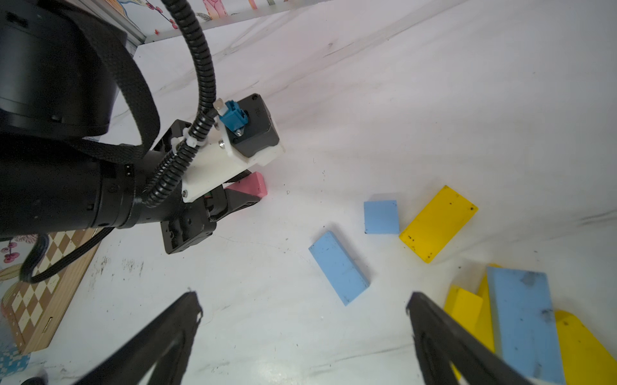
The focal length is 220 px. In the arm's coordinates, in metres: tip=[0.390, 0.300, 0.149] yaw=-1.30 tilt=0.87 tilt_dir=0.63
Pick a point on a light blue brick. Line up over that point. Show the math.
Light blue brick: pixel (339, 267)
Where the gripper would land: (350, 285)
Gap right in the image: about -0.010 m
Gap up in the image: about 0.015 m
Image right, in the arm's axes = (cos(yaw), sin(yaw)) = (cos(-1.30), sin(-1.30)) = (0.267, -0.964)
Image up, in the arm's axes = (-sin(yaw), cos(yaw)) = (0.964, 0.267)
Move = gap right * image right + gap up * image up = -0.010 * (0.267, -0.964) + 0.015 * (0.964, 0.267) = (0.012, 0.014) m
Goal = tip + move = (0.390, 0.300) + (0.012, 0.014) = (0.402, 0.314) m
Length of the move = sqrt(0.012^2 + 0.014^2) = 0.018 m
Lined up already (within 0.02 m)? 0.018 < 0.02, so yes
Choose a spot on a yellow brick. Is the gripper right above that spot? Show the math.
Yellow brick: pixel (437, 223)
Where the gripper would land: (350, 285)
Gap right in the image: about 0.078 m
Gap up in the image: about 0.051 m
Image right, in the arm's axes = (cos(yaw), sin(yaw)) = (cos(-1.30), sin(-1.30)) = (0.267, -0.964)
Image up, in the arm's axes = (-sin(yaw), cos(yaw)) = (0.964, 0.267)
Move = gap right * image right + gap up * image up = 0.078 * (0.267, -0.964) + 0.051 * (0.964, 0.267) = (0.070, -0.062) m
Goal = tip + move = (0.390, 0.300) + (0.070, -0.062) = (0.460, 0.238) m
Length of the move = sqrt(0.070^2 + (-0.062)^2) = 0.094 m
Lined up (within 0.02 m)? 0.094 >= 0.02, so no
